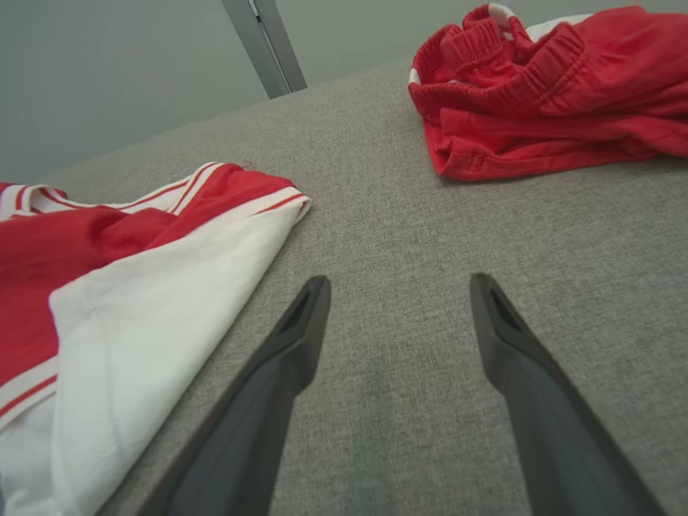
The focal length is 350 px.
Input: the camera and pixel (394, 216) less than 100 mm apart? Return JSON.
Output: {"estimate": false}
Input: In this picture, how far from the camera is pixel (241, 303) in millimeters? Return JSON.
Output: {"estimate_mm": 157}
Input: Taking depth into account, what's the distance between pixel (37, 375) and pixel (394, 216) in millimeters? Return JSON.
Output: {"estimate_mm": 156}
Input: Please tell me the depth of pixel (285, 157) as seen from the camera. I need it in millimeters. Return JSON.
Output: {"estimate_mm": 231}
Input: Which is further off, pixel (312, 134) or pixel (380, 345)? Return JSON.
Output: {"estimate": "pixel (312, 134)"}
Input: How much distance lies between pixel (285, 157) and pixel (312, 134), point to point in millimeters? Return JSON.
Output: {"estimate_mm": 28}
Input: How far away from the viewer does pixel (37, 375) sit in millimeters? Return JSON.
Output: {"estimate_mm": 143}
Input: What's the distance from my viewpoint to pixel (256, 308) in millimeters? Return JSON.
Output: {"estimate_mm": 159}
